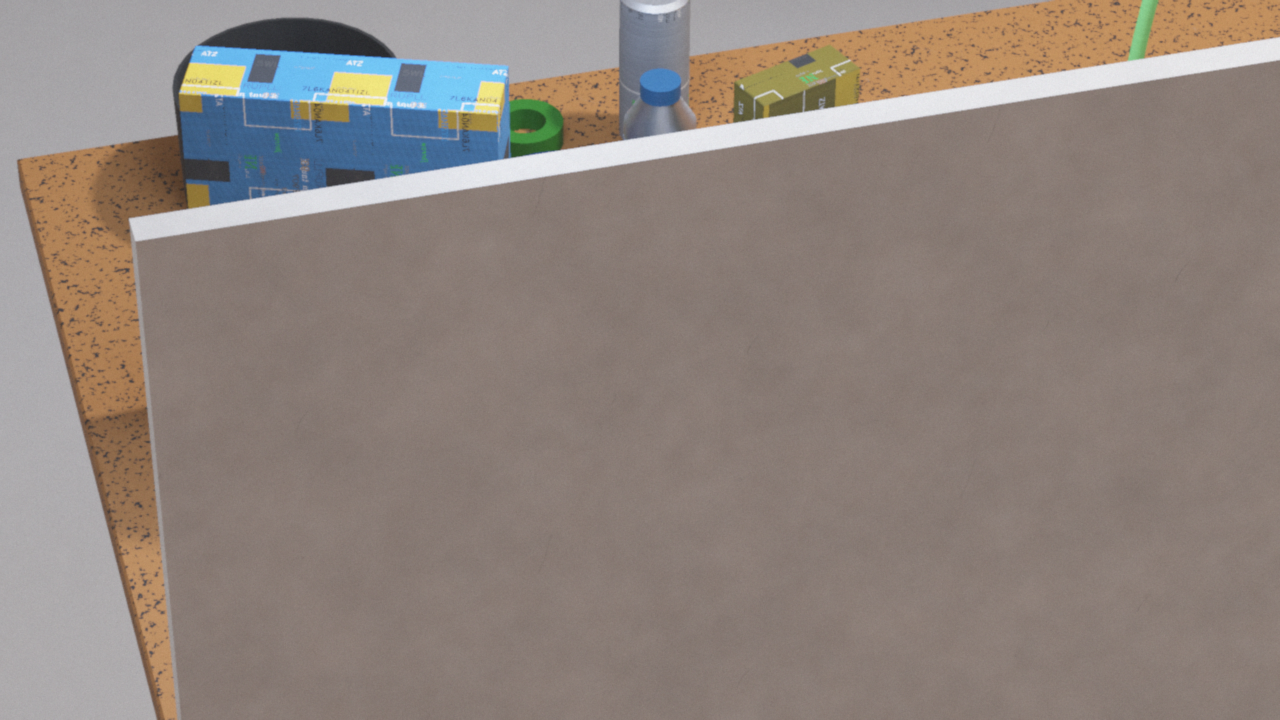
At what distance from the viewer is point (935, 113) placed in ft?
6.92

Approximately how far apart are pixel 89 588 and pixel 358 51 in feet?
3.55

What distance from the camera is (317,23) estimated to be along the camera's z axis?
295.4 centimetres

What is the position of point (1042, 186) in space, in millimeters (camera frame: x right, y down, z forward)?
(222, -96, 2162)

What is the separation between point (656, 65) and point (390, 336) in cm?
86.5

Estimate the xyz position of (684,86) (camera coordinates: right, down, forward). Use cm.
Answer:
(3.4, -20.6, 295.7)

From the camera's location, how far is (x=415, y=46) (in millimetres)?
4613

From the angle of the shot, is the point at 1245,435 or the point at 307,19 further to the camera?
the point at 307,19

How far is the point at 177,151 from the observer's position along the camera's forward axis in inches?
117.47

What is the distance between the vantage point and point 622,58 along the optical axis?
9.660 feet

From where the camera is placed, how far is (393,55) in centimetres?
291.8

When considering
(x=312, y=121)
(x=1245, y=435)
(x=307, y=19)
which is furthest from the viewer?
(x=307, y=19)

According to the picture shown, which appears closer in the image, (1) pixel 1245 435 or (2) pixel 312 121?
(1) pixel 1245 435

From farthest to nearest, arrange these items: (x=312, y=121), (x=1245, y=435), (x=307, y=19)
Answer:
(x=307, y=19) → (x=312, y=121) → (x=1245, y=435)

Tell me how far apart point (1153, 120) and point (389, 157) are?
0.59m

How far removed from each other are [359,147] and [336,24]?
1.396 ft

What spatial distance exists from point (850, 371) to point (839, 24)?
248.1 centimetres

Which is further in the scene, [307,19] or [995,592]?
[307,19]

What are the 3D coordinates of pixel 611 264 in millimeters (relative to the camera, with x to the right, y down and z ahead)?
(-15, -52, 2114)

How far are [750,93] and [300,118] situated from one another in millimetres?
379

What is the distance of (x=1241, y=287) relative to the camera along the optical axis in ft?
7.38

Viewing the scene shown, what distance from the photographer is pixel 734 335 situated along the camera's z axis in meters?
2.17

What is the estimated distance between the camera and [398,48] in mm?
4610
